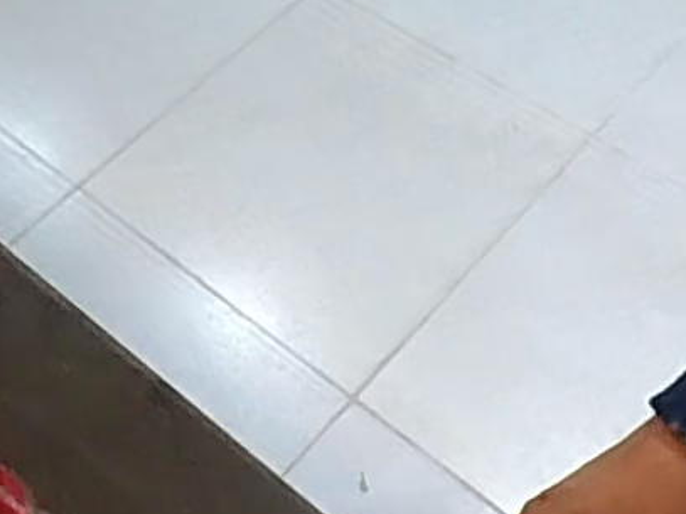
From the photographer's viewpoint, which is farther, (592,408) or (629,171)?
(629,171)

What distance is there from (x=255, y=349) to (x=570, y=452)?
0.49 m

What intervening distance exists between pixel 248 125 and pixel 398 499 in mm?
679

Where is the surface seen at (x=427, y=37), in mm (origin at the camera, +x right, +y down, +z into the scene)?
(154, -399, 1770)

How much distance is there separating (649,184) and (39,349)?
127.5 cm

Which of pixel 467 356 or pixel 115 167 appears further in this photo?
pixel 115 167

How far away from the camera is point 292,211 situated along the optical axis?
64.24 inches

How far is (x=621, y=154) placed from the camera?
1613 millimetres

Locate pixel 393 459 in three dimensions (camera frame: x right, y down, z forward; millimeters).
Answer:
(71, 284, 1345)

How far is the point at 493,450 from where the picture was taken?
136.7cm

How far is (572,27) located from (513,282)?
0.65 meters

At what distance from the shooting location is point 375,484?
4.320ft

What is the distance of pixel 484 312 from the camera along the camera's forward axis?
4.852 feet

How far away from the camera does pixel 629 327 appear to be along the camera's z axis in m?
1.48

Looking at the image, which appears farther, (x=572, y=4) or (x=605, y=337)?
(x=572, y=4)

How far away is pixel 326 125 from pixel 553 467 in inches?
27.10

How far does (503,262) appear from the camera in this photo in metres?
1.51

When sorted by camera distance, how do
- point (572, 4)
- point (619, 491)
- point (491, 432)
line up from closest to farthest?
point (619, 491) < point (491, 432) < point (572, 4)

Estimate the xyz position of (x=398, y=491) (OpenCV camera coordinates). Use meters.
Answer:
(0.077, 0.323, 1.317)

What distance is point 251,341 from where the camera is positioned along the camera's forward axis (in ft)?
4.82

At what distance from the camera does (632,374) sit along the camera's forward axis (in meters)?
1.45

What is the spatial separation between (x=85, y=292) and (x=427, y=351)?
1.752 ft

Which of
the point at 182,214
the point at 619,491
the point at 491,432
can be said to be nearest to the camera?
the point at 619,491
